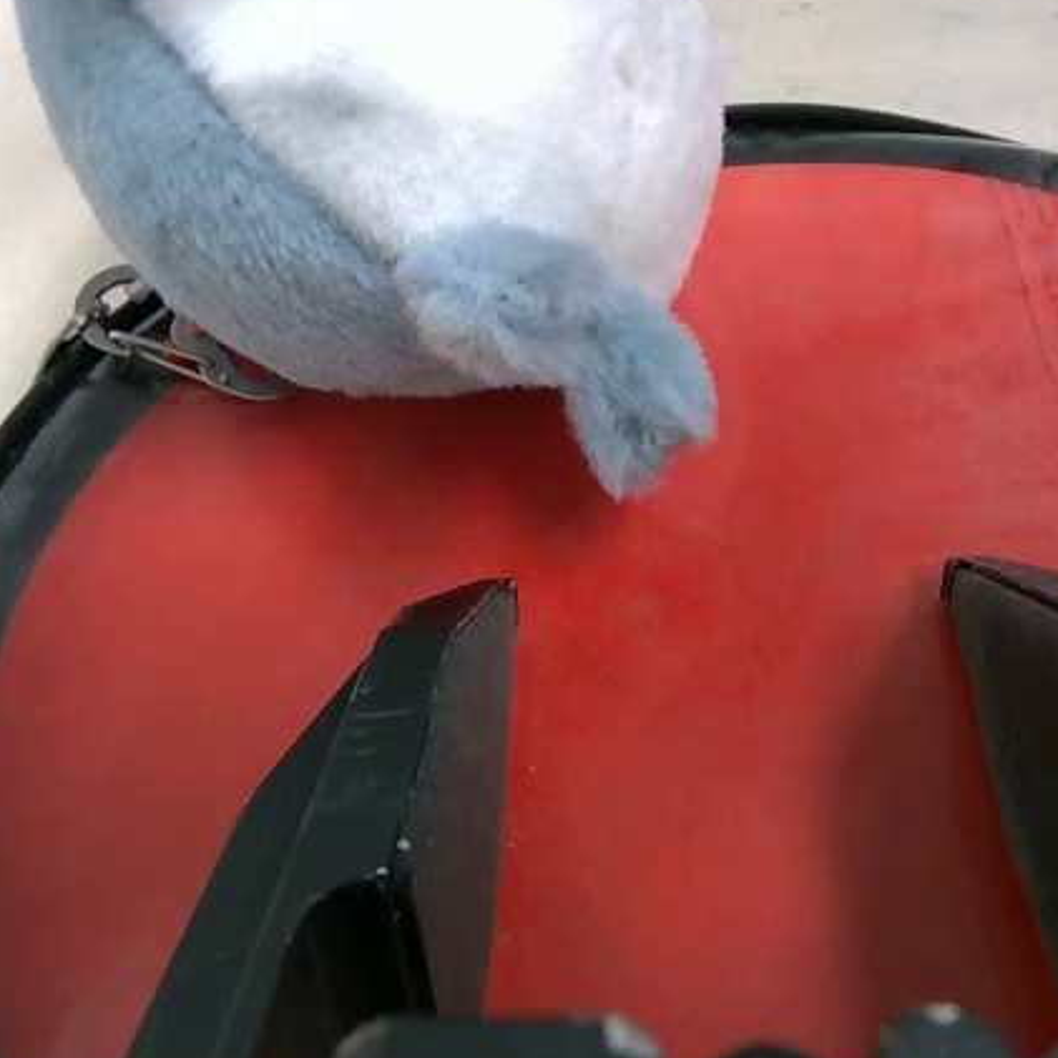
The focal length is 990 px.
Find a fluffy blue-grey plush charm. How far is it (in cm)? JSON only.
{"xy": [395, 126], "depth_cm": 8.7}
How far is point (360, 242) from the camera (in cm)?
8.7
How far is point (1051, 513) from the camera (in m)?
0.113
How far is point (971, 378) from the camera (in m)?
0.122
